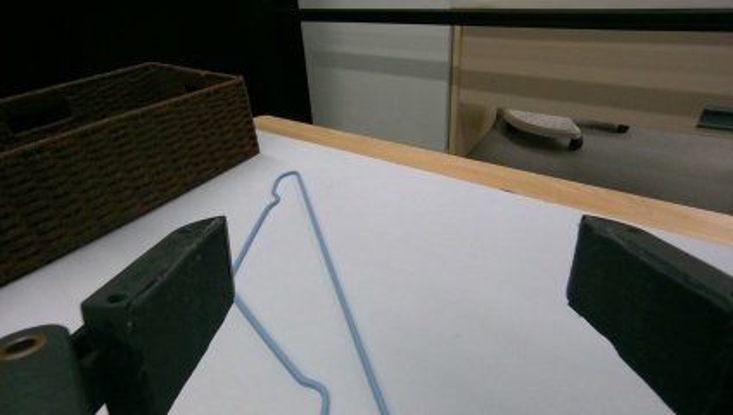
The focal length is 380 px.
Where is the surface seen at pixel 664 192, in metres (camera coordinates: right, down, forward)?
(1.116, -0.053, 1.393)

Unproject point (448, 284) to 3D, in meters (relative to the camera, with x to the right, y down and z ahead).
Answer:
(0.074, 0.069, 0.337)

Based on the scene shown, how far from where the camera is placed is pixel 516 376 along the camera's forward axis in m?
0.26

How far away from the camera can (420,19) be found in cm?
111.6

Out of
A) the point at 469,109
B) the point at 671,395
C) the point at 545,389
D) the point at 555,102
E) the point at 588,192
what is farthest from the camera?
the point at 469,109

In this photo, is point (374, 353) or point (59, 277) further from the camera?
point (59, 277)

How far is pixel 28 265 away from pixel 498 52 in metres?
1.41

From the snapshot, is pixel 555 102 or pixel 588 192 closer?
pixel 588 192

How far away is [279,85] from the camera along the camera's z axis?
1.55 metres

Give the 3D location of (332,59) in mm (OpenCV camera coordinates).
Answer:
(-151, -672, 1709)

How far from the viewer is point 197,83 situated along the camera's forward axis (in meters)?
0.60

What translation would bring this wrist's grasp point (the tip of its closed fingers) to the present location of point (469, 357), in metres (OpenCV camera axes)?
(0.067, 0.104, 0.163)

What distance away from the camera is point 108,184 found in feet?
1.40

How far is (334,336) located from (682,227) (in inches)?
14.91

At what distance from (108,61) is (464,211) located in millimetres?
1061

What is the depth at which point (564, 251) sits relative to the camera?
1.172 feet

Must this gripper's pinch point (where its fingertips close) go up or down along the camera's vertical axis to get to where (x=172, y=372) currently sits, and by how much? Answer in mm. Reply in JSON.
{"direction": "down", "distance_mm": 24}

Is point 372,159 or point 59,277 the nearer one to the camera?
point 59,277

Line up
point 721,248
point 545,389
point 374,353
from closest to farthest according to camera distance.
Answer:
point 545,389 < point 374,353 < point 721,248

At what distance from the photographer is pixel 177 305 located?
0.07 meters

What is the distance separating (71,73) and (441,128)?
1.25 metres

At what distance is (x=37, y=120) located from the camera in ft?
2.02

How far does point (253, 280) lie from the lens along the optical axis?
0.36 metres

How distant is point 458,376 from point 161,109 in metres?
0.44

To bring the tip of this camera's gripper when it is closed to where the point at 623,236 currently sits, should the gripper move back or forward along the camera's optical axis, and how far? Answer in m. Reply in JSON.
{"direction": "back", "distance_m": 0.032}

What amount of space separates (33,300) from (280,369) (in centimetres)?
27.3

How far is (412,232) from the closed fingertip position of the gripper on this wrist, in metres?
0.29
